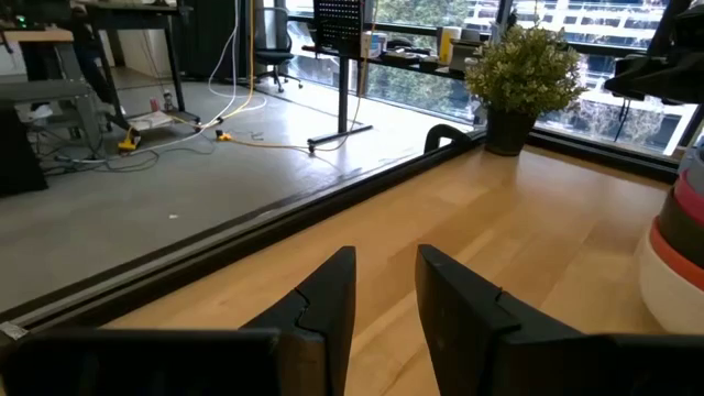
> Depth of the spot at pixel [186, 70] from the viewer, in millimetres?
Around 4395 millimetres
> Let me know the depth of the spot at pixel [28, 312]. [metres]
Around 0.264 metres
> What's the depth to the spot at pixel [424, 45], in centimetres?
Around 259.1 centimetres
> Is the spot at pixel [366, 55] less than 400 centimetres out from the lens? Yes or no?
Yes
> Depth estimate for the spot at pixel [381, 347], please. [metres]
Around 0.280 metres
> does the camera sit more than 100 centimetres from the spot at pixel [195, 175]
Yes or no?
Yes
